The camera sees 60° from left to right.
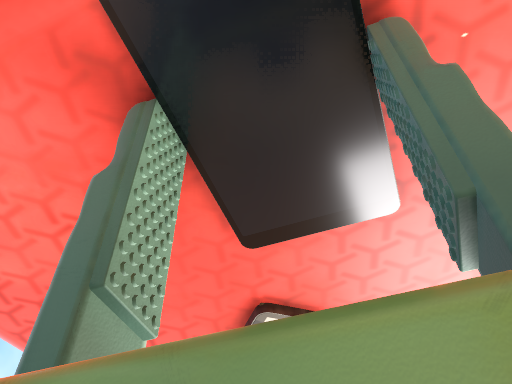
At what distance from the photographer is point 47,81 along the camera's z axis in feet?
0.450

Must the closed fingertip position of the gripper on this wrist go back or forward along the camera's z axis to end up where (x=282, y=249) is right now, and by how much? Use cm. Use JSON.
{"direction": "forward", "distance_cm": 5.0}

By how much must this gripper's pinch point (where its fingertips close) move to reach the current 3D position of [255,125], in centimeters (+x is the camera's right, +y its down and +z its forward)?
(-0.4, 1.4, 0.0)

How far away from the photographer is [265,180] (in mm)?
157

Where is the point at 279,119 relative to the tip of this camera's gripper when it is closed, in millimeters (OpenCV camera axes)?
(4, 12, -1)

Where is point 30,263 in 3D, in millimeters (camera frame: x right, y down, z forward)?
(-99, 31, 196)

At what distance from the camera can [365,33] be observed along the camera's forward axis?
0.402ft

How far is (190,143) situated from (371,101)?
5.9cm

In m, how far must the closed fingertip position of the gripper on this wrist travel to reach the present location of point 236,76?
0.015

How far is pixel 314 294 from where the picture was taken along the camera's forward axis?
215 mm

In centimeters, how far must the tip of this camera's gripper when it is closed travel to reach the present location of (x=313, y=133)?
2.2

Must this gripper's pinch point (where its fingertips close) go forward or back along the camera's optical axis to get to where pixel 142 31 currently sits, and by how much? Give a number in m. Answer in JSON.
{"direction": "back", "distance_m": 0.021}

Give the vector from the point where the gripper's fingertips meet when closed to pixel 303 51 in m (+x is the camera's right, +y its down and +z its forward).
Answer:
(0.010, -0.005, -0.016)

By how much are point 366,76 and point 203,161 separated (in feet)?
0.194

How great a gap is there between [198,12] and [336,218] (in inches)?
3.58

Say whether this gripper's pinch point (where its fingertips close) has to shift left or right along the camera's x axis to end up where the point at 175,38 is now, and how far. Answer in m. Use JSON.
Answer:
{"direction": "left", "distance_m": 0.026}

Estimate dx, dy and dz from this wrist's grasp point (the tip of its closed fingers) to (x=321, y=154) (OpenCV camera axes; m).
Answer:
(0.019, 0.022, 0.008)

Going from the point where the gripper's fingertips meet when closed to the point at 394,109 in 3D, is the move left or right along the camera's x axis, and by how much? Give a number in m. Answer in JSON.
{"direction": "right", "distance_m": 0.030}

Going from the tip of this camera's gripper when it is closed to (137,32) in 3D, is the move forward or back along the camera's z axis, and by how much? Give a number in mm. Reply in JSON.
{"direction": "back", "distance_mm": 21}

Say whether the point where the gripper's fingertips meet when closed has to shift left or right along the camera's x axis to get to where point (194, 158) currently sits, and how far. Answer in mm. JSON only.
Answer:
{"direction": "left", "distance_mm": 24}
